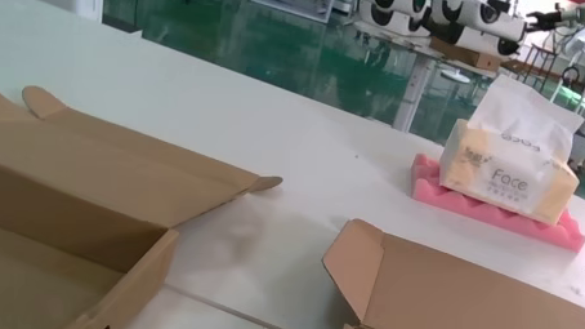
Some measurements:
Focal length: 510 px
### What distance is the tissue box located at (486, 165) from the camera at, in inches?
24.7 in

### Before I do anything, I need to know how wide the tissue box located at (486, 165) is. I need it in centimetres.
8.6 cm

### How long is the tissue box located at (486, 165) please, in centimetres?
16.9 cm

